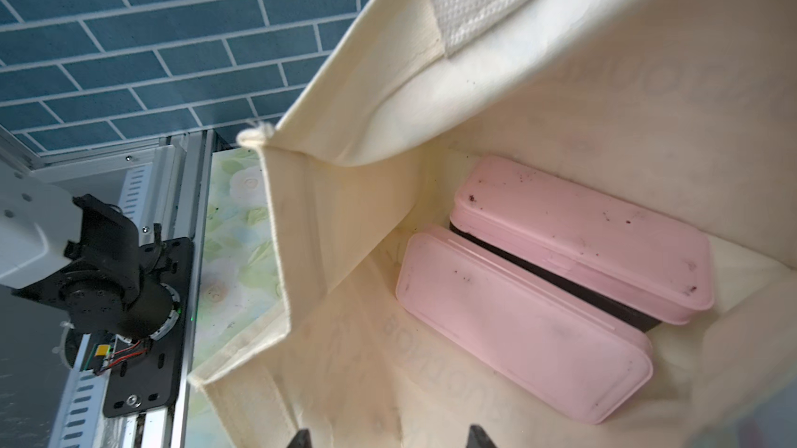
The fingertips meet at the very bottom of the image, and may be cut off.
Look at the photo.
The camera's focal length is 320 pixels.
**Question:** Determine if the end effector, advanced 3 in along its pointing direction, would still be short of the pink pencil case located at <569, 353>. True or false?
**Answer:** True.

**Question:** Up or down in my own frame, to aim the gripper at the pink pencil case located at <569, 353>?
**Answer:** Down.

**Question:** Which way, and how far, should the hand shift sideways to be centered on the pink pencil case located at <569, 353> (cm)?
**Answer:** 14 cm right.

